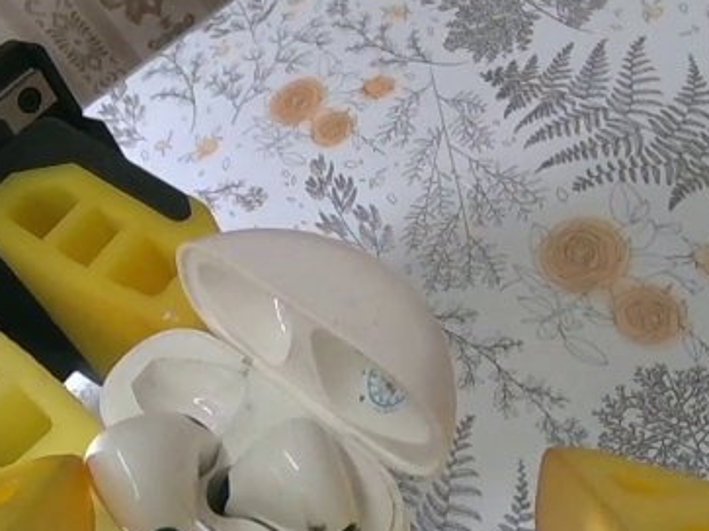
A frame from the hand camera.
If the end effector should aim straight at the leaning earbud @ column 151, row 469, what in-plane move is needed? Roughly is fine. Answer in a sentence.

Shift 2 centimetres to the left and 1 centimetre up.

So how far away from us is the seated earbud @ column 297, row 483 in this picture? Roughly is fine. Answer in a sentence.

It's about 9 centimetres away.

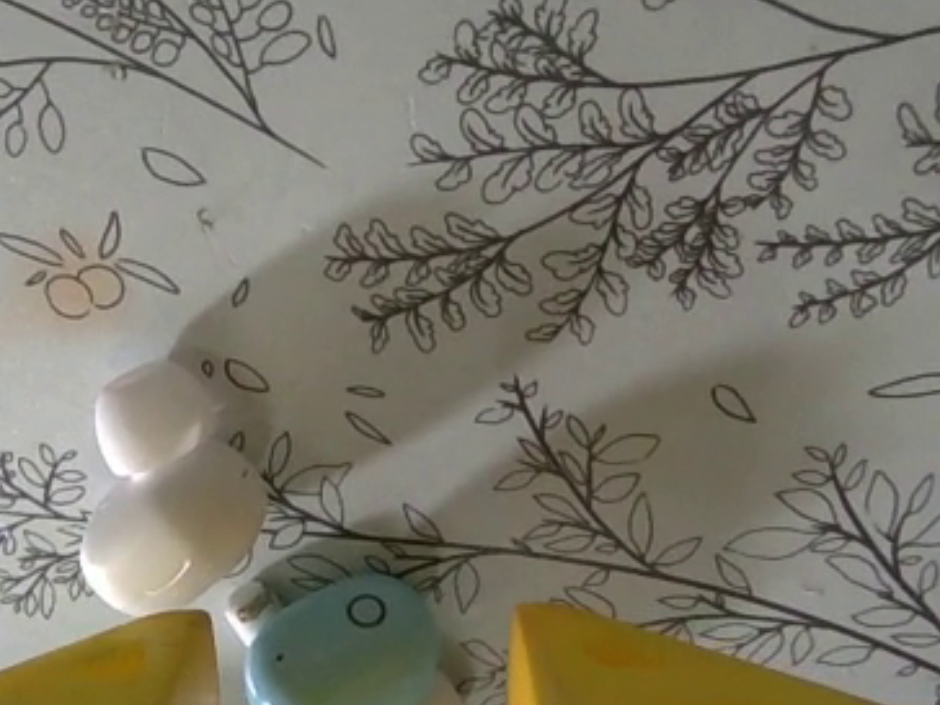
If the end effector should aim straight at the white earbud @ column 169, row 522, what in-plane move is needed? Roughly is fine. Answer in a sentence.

Shift 2 centimetres to the left and 0 centimetres up.

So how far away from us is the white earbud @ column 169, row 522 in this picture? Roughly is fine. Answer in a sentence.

It's about 10 centimetres away.

